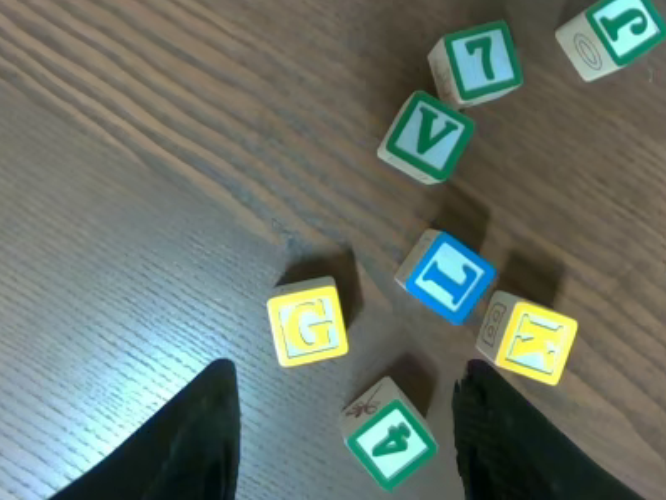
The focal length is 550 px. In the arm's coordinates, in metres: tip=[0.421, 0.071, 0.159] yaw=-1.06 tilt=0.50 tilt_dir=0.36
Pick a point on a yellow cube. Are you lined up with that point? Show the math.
Yellow cube: pixel (302, 304)
Going straight down, the gripper lands at: (314, 289)
Gap right in the picture ≈ -0.006 m
Gap up in the picture ≈ -0.006 m
Picture right, in the arm's axes = (cos(yaw), sin(yaw)) = (cos(-1.06), sin(-1.06)) = (0.489, -0.872)
Picture up, in the arm's axes = (-sin(yaw), cos(yaw)) = (0.872, 0.489)
Move = gap right * picture right + gap up * picture up = -0.006 * (0.489, -0.872) + (-0.006) * (0.872, 0.489) = (-0.008, 0.002) m
Target = tip + move = (0.421, 0.071) + (-0.008, 0.002) = (0.413, 0.073) m
Length of the move = sqrt((-0.008)^2 + 0.002^2) = 0.008 m
Lined up (within 0.02 m)? 0.008 < 0.02, so yes
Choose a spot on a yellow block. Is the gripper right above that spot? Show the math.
Yellow block: pixel (542, 331)
Going straight down, the gripper lands at: (314, 289)
Gap right in the picture ≈ 0.099 m
Gap up in the picture ≈ -0.019 m
Picture right, in the arm's axes = (cos(yaw), sin(yaw)) = (cos(-1.06), sin(-1.06)) = (0.489, -0.872)
Picture up, in the arm's axes = (-sin(yaw), cos(yaw)) = (0.872, 0.489)
Move = gap right * picture right + gap up * picture up = 0.099 * (0.489, -0.872) + (-0.019) * (0.872, 0.489) = (0.032, -0.096) m
Target = tip + move = (0.421, 0.071) + (0.032, -0.096) = (0.453, -0.025) m
Length of the move = sqrt(0.032^2 + (-0.096)^2) = 0.101 m
Lined up (within 0.02 m)? 0.101 >= 0.02, so no
